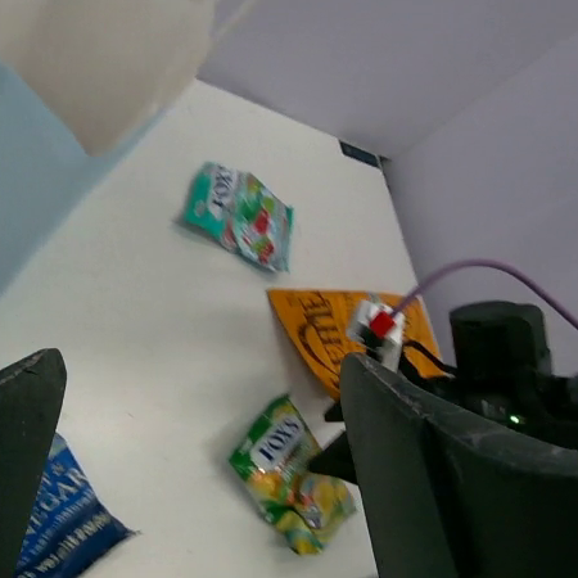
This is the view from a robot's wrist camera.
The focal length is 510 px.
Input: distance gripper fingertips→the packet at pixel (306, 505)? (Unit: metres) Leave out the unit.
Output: 0.427
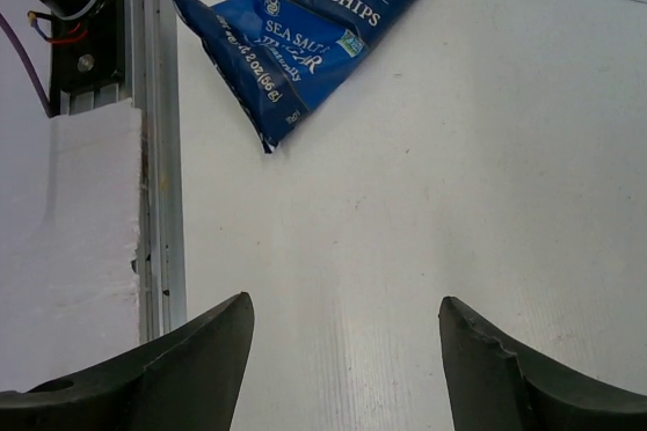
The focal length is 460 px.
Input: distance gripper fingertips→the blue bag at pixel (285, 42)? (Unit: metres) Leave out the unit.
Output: 0.305
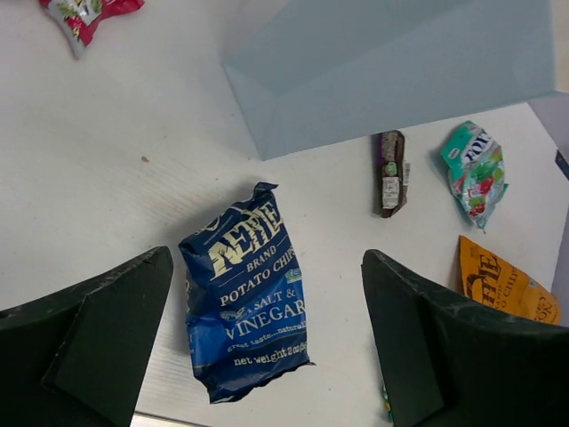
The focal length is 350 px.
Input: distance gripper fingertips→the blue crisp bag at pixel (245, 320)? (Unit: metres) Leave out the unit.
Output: 0.214
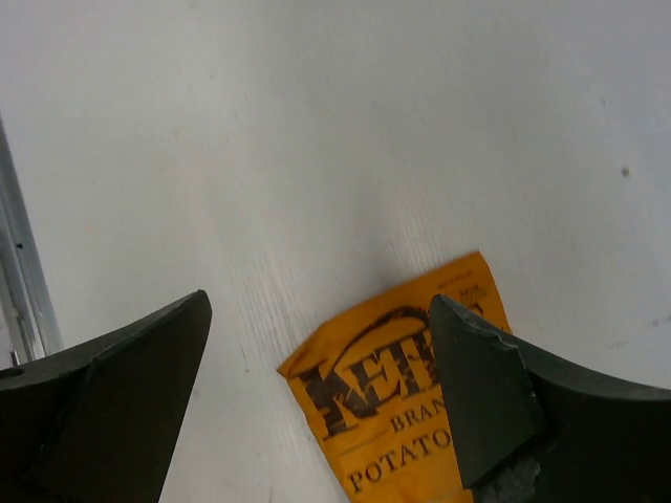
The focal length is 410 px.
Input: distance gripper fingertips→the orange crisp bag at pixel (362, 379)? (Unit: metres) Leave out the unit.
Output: 0.148
